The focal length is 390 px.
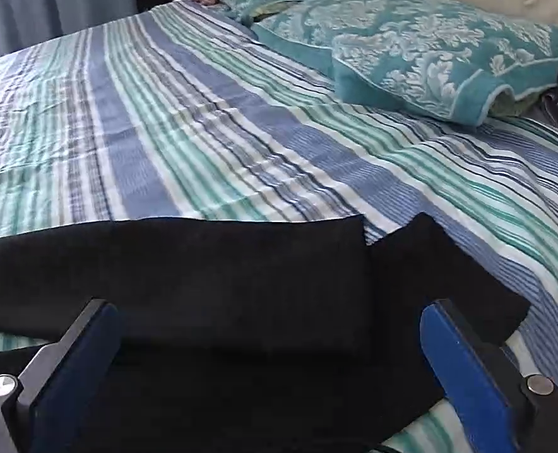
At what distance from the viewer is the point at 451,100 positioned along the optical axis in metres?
0.422

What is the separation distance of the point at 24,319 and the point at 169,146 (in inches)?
12.59

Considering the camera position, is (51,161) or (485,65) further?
(51,161)

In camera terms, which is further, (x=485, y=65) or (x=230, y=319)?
(x=485, y=65)

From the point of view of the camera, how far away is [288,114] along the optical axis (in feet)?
1.779

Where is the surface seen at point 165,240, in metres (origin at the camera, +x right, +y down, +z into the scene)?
(-0.097, 0.013, 0.326)

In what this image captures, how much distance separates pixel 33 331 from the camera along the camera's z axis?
25.6 cm

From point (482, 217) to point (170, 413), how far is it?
0.310 meters

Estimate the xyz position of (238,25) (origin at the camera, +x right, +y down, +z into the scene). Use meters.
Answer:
(-0.107, -0.533, 0.934)

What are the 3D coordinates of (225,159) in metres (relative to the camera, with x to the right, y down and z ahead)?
(-0.065, -0.082, 0.467)

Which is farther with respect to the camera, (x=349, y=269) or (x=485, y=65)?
(x=485, y=65)

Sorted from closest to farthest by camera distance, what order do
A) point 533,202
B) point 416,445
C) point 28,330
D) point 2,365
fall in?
point 416,445 → point 2,365 → point 28,330 → point 533,202

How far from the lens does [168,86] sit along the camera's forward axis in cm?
70.9

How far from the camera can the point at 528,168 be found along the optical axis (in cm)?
36.9

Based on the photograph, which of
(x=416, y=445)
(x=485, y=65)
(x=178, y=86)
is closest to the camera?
(x=416, y=445)

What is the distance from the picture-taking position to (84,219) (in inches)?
15.52

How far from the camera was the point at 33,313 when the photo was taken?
0.269 metres

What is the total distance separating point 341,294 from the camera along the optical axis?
0.899 ft

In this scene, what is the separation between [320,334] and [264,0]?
100.2 cm

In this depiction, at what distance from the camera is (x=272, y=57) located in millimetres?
740

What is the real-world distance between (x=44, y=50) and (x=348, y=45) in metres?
1.229

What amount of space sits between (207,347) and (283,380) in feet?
0.187

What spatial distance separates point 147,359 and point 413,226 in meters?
0.226
